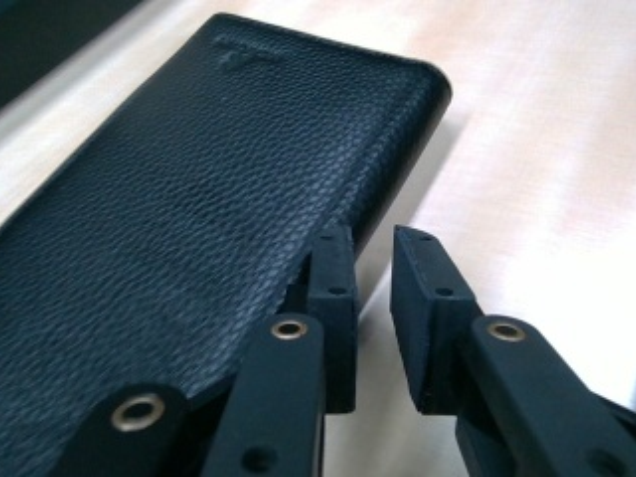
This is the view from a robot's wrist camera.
[INFO] farther target (the surface at column 237, row 114, the surface at column 611, row 74): The surface at column 611, row 74
[INFO] depth at the surface at column 386, row 225: 5.1 inches
[INFO] the surface at column 400, row 120 observed depth: 4.4 inches
[INFO] the surface at column 150, row 211 compared to the surface at column 434, row 191, nearer: The surface at column 150, row 211
[INFO] distance between the surface at column 72, row 173 and the surface at column 237, row 114: 1.9 inches
[INFO] depth of the surface at column 72, row 173: 4.8 inches
